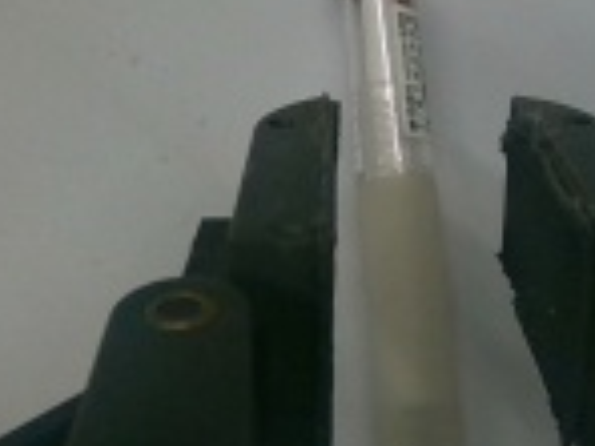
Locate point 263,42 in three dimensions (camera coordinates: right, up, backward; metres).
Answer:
(-0.005, 0.028, -0.135)

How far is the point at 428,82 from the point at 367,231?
0.04m

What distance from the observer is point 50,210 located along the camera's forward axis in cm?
13.4

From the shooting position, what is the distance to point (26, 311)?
0.431 feet

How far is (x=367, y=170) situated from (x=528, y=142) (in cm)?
2.3

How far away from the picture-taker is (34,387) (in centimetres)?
12.9

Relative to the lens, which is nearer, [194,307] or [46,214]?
[194,307]

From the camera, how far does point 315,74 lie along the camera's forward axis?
0.13 meters

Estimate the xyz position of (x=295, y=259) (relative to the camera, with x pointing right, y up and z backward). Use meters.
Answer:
(0.000, -0.003, -0.074)

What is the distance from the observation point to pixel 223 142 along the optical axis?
132 mm

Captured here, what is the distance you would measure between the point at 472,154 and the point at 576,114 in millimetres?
35

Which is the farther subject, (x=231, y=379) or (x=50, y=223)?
(x=50, y=223)

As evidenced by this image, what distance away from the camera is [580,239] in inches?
2.97

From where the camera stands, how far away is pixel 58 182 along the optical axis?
0.14 m

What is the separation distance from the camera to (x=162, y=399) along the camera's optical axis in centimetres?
6.3

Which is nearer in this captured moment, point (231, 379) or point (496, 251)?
point (231, 379)
